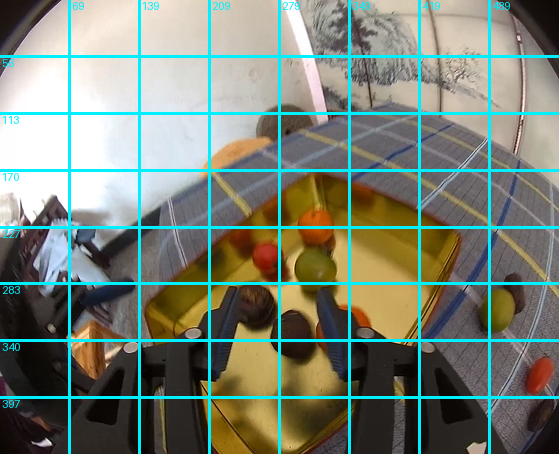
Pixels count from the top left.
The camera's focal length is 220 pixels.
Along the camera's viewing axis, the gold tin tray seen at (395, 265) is 18.2 cm out.
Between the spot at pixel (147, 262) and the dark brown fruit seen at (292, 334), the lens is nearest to the dark brown fruit seen at (292, 334).
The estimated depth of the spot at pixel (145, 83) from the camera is 93.6 cm.
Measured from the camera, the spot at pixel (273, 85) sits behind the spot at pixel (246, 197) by 99.5 cm.
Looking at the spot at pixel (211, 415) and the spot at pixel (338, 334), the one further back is the spot at pixel (211, 415).
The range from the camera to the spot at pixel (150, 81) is 94.2 cm.
